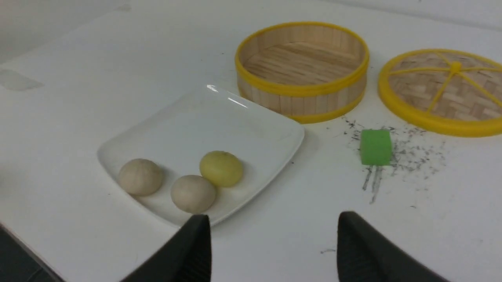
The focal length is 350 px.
<question>Would a 60 millimetres gap between the fingers be too small for the green cube at (375, 148)?</question>
<answer>nope</answer>
<question>To get the plate at (211, 122) over to the woven lid, would it have to go right or left in the image?</question>
<answer>right</answer>
<question>Measured from the green cube at (375, 148), is the steamer basket at (302, 60) up or down in the camera frame?</question>
<answer>up</answer>
<question>The woven lid is where the steamer basket at (302, 60) has to end up. Which way does it move, left or right?</question>
<answer>right</answer>
<question>Is the plate at (211, 122) to the left or right of the green cube at (375, 148) in the image?</question>
<answer>left</answer>
